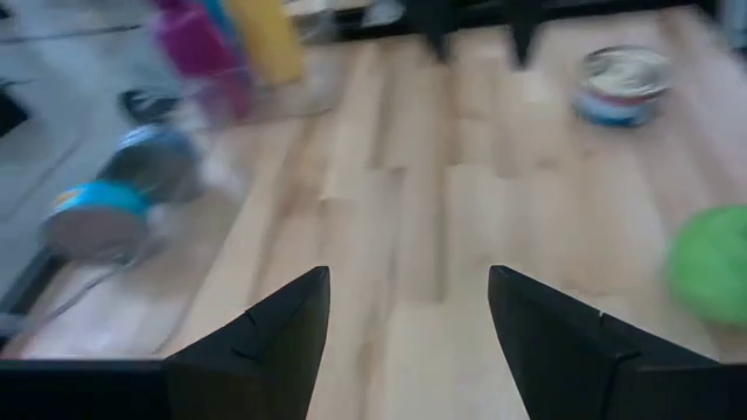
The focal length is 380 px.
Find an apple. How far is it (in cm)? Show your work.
Location: (706, 263)
Edges: (706, 210), (706, 319)
Span in pixels = 319 - 210 = 109 px
Actual span ~ 7.2 cm
Distance from the camera = focal length * actual span / span in pixels = 380 * 7.2 / 109 = 25.1 cm
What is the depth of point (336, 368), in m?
0.288
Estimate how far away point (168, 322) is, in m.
0.338
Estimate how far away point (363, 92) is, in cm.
50.3
